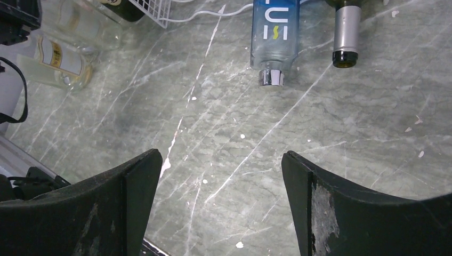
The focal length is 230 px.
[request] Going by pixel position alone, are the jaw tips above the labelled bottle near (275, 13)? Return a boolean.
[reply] False.
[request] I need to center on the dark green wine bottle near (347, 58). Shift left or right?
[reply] My answer: right.
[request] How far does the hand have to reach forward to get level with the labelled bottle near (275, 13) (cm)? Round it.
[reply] I'd say 22cm.
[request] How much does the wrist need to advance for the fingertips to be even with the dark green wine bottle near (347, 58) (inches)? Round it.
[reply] 6in forward.
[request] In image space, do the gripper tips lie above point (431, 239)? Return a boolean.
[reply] True.
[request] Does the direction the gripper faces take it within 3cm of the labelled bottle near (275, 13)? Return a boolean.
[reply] False
